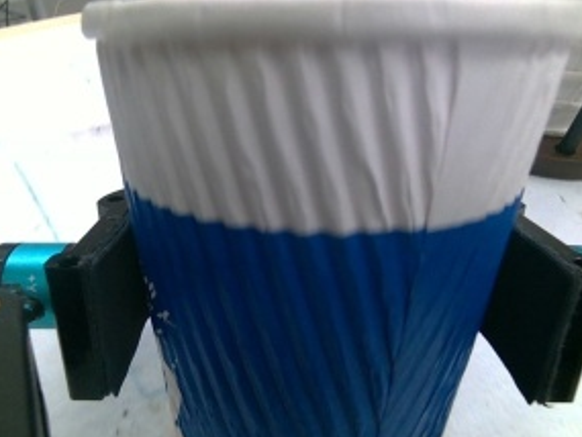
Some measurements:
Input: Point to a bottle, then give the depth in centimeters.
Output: not found
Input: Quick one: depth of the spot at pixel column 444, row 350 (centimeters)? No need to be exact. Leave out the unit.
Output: 7
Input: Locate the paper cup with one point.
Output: column 321, row 250
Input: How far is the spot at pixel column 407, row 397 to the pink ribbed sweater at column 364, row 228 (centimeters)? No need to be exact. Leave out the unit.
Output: no pink ribbed sweater visible
